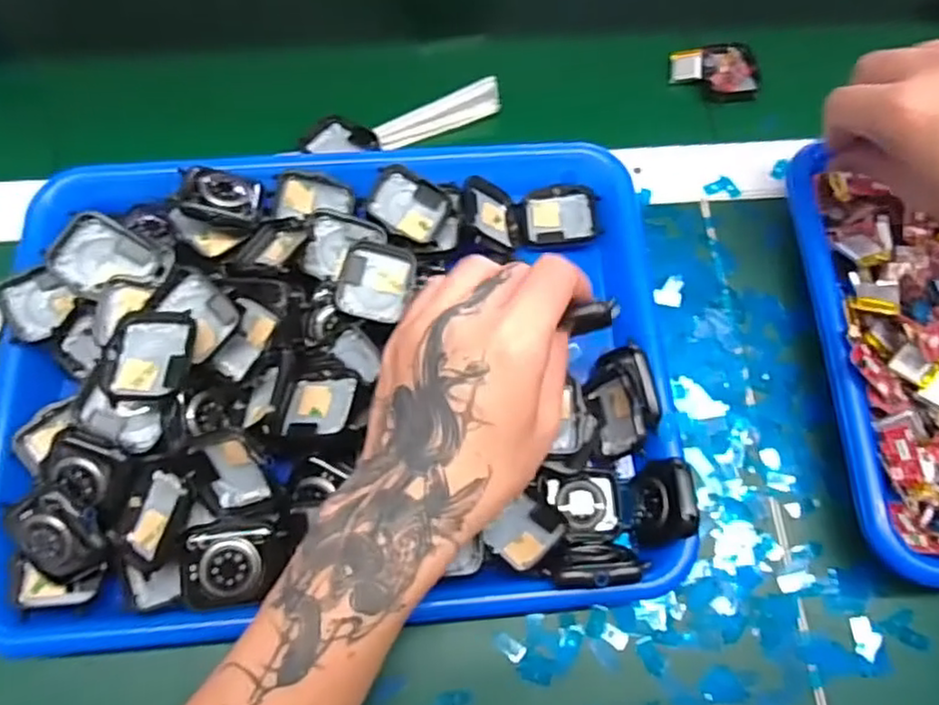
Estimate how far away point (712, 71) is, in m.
0.455
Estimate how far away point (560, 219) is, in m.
0.400
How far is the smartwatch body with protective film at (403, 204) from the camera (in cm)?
37.8
